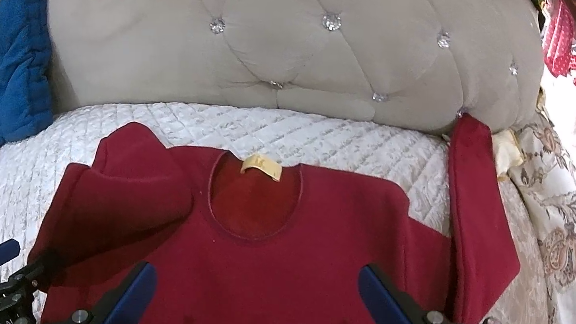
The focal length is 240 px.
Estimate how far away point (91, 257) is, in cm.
18.5
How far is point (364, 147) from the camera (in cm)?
28.8
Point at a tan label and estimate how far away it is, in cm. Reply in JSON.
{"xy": [258, 161], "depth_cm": 25.0}
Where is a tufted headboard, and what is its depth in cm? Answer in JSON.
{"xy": [415, 41], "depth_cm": 22.0}
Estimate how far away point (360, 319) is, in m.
0.148
